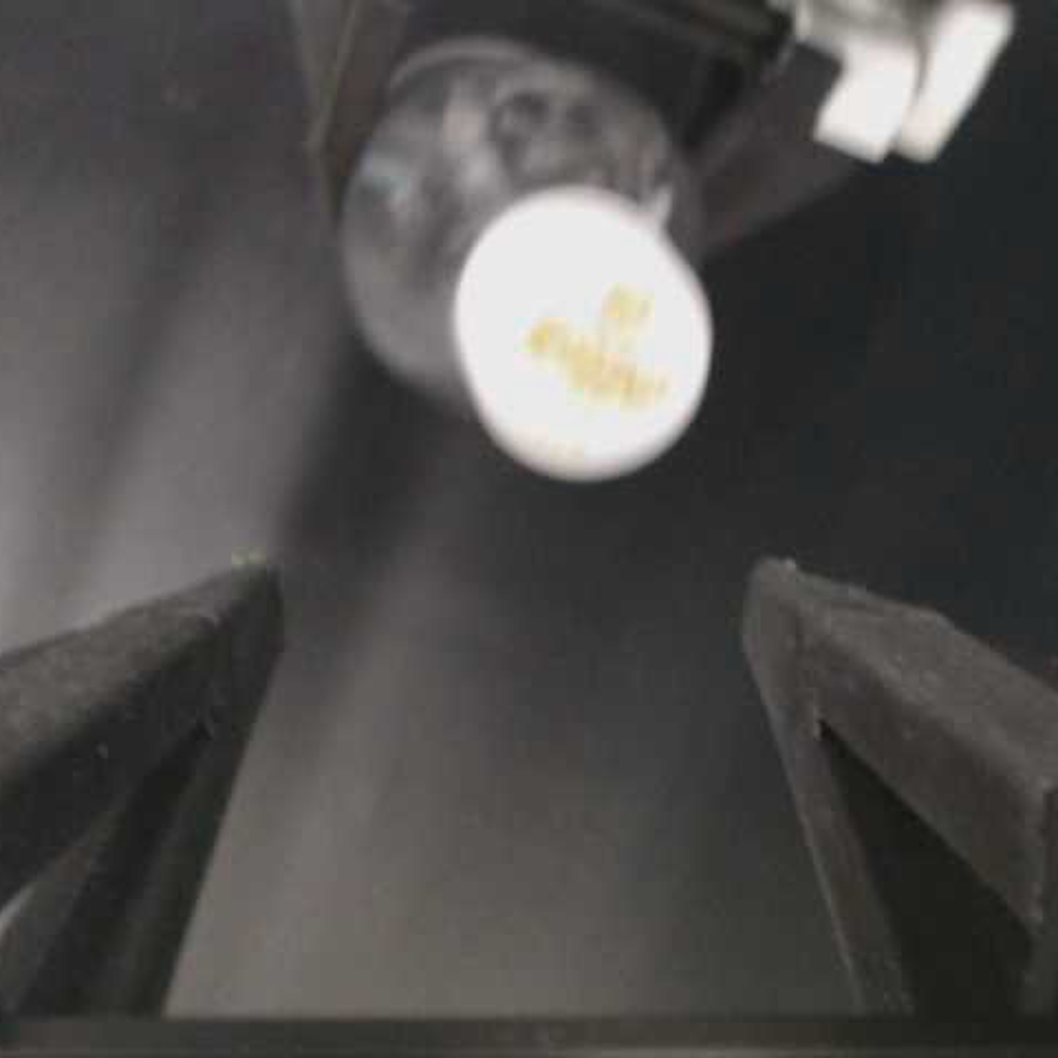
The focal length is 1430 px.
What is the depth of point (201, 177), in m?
0.359
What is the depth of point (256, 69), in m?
0.352
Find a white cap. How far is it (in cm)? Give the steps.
Pixel: (585, 331)
Endpoints: (455, 333), (710, 333)
Span in pixels = 710 - 455 = 255 px
True span: about 3.3 cm
Distance from the camera = focal length * true span / span in pixels = 1430 * 3.3 / 255 = 18.5 cm
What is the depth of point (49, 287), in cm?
36.5
